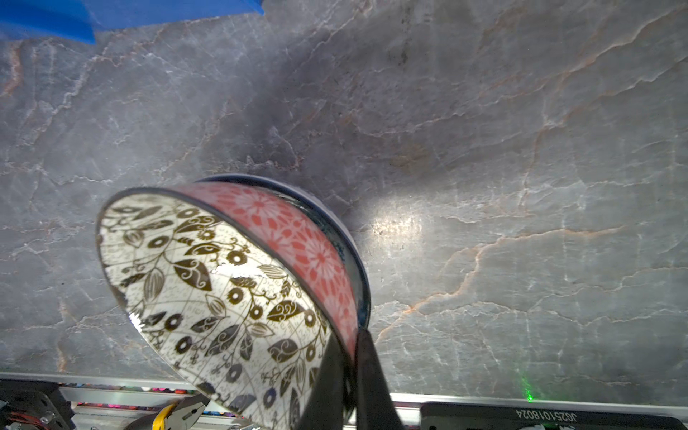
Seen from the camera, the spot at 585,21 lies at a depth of 4.5 inches.
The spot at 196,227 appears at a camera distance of 4.9 inches.
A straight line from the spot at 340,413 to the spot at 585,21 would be 7.2 inches long.
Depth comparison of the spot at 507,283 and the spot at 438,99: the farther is the spot at 507,283.
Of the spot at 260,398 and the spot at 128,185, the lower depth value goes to the spot at 260,398.
